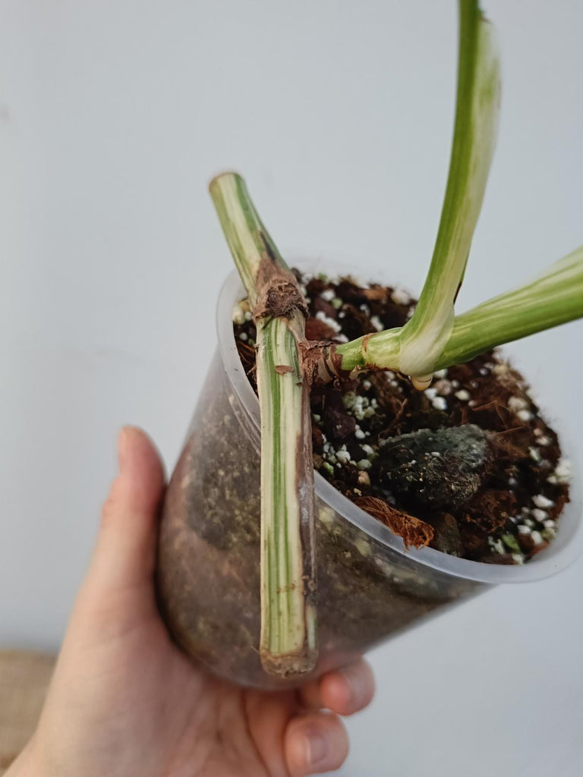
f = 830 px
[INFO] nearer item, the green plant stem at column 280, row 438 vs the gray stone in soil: The green plant stem.
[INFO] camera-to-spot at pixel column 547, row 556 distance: 0.224 metres.
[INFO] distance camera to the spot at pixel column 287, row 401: 0.178 metres.
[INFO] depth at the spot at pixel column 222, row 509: 0.227 metres.
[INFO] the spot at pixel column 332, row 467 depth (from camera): 0.215 metres.
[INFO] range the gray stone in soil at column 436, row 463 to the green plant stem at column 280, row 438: 0.054 metres.
